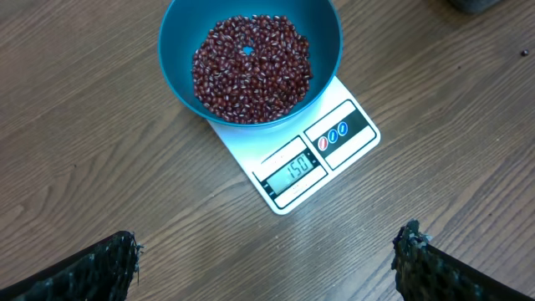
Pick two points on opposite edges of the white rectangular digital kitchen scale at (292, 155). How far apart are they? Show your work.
Real size ≈ 15.2 cm
Edge pixels: (244, 171), (350, 94)
Size in the image = √((350 − 244)² + (171 − 94)²) = 131 px
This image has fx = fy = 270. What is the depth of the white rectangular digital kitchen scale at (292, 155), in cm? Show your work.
Distance = focal length × real size / size in the image = 270 × 15.2 / 131 = 31.3 cm
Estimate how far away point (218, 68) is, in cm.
28.7
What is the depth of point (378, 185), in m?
0.316
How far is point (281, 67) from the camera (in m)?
0.288
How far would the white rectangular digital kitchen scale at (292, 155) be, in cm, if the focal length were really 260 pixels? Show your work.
Distance = focal length × real size / size in the image = 260 × 15.2 / 131 = 30.2 cm
